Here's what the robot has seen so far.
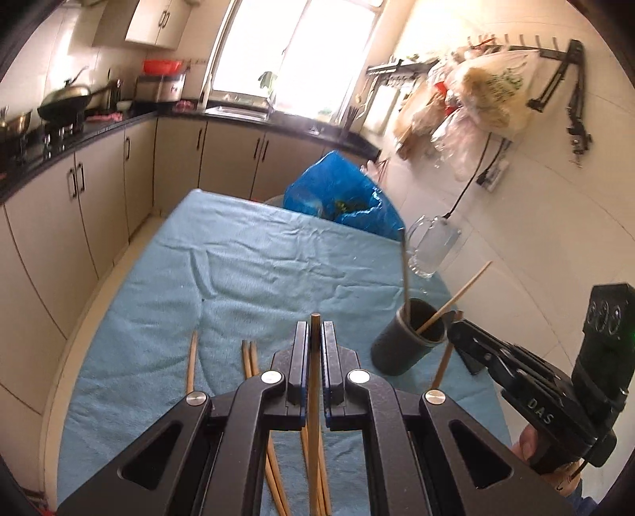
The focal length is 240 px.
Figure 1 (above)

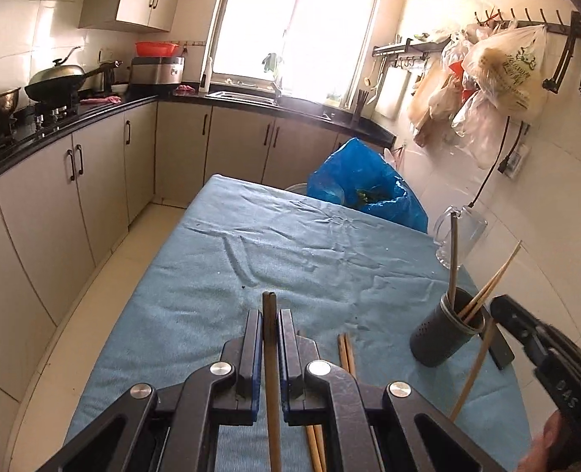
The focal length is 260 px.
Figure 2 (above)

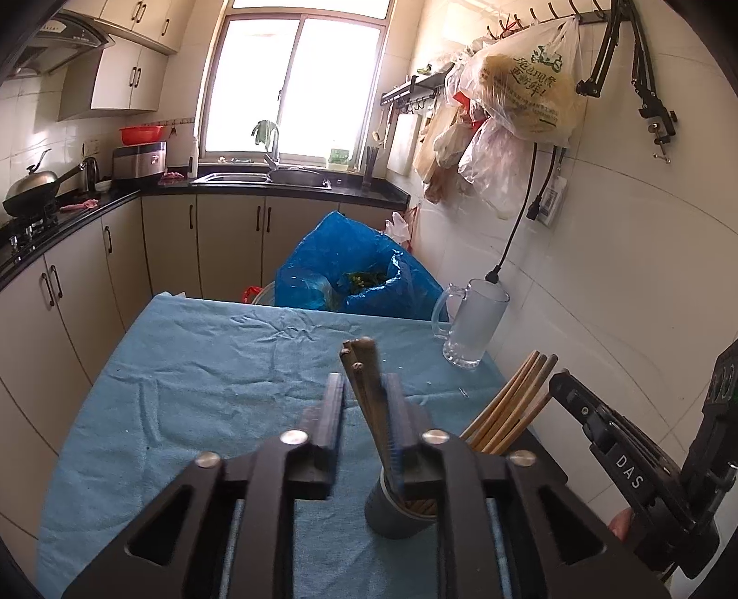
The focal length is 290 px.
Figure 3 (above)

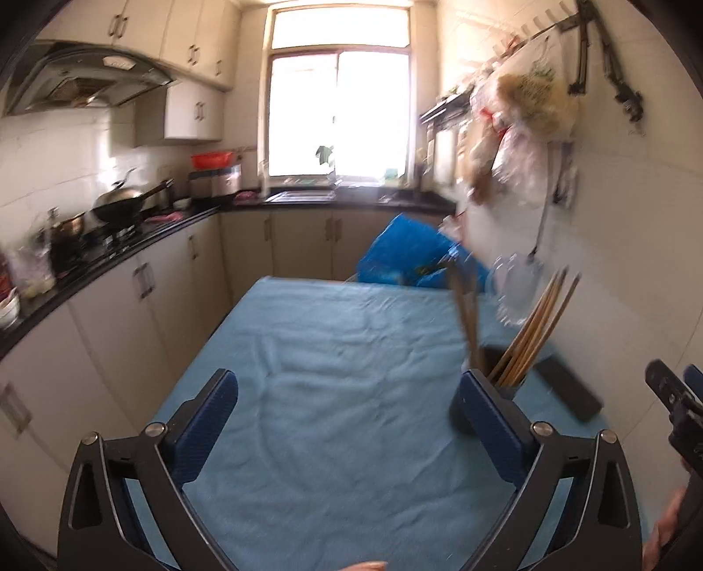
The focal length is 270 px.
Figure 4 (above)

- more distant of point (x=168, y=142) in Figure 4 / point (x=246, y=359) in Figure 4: point (x=168, y=142) in Figure 4
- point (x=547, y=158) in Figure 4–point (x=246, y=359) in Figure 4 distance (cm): 91.1
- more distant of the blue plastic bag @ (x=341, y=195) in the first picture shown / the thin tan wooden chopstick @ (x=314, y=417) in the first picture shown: blue plastic bag
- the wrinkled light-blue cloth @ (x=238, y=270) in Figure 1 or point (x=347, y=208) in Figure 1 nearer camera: wrinkled light-blue cloth @ (x=238, y=270) in Figure 1
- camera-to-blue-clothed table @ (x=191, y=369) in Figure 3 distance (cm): 36.0
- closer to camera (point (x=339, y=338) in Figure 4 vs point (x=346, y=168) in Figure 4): point (x=339, y=338) in Figure 4
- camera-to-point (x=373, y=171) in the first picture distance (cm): 124.5
